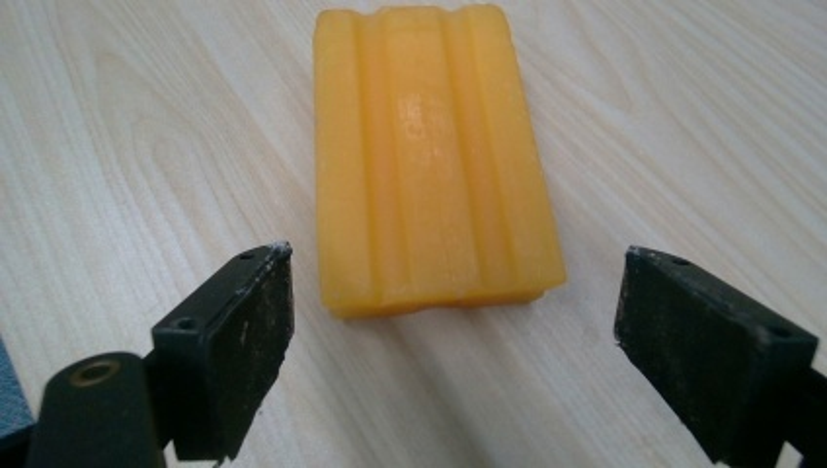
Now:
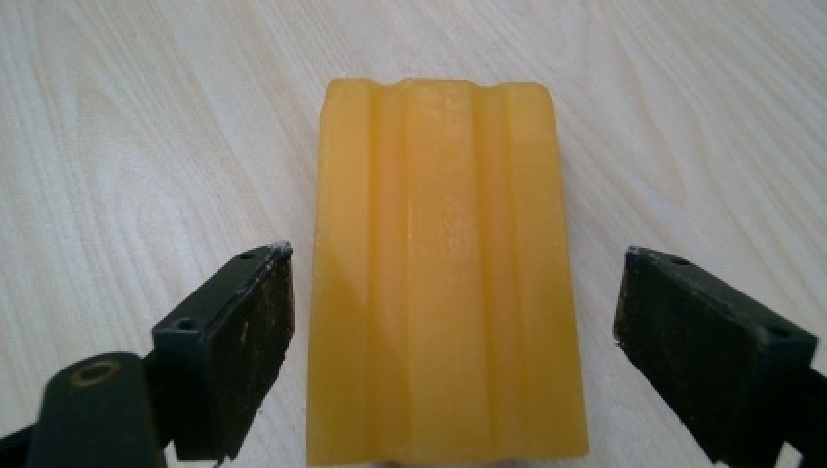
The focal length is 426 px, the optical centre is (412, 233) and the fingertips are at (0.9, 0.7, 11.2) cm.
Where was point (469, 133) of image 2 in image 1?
[441, 59]
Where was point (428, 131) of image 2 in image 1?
[406, 59]
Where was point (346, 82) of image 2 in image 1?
[332, 14]
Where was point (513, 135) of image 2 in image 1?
[479, 58]
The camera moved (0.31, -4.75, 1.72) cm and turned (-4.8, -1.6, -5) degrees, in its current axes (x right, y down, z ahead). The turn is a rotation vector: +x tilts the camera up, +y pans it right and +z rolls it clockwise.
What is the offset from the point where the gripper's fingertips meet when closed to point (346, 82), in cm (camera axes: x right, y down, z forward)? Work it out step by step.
In image 1: (332, 14)
Lens distortion: small
Corrected for the turn = (332, 14) rotated by (4.8, 1.6, 5) degrees = (362, -38)
Shift in y = -38 - 82 = -120 px
Pixels from centre = -38 - 233 = -271 px
Depth = (focal length * move down - pixels from centre * move ahead) / shift = (426 * (-4.75) - (-271) * 1.72) / (-120) = (-2023.5 - (-466.12)) / (-120) = -1557.38 / (-120) = 13.0 cm
Right of the camera = (x - centre x) * depth / focal length = (346 - 412) * 13.0 / 426 = -2.0 cm
Down from the camera = (y - centre y) * depth / focal length = (82 - 233) * 13.0 / 426 = -4.6 cm
From the fingertips = (right, down, depth) - fingertips = (-2.0, -4.6, 13.0) - (0.9, 0.7, 11.2) = (-2.9, -5.3, 1.8) cm
Would the fingertips close on that exact spot? no
